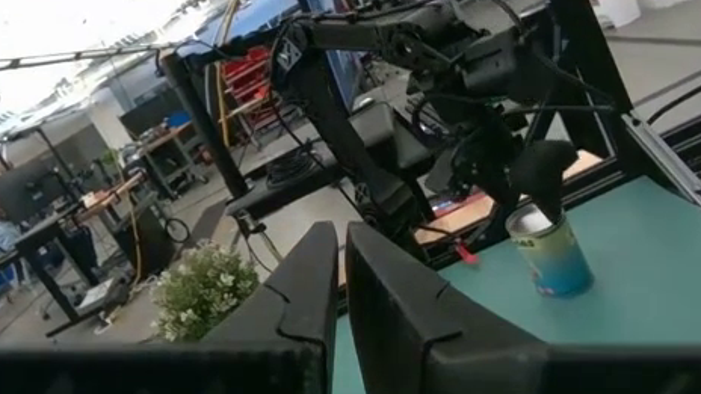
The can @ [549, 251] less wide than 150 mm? Yep
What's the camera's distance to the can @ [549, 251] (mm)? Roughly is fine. 565 mm
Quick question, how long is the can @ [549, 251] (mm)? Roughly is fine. 115 mm
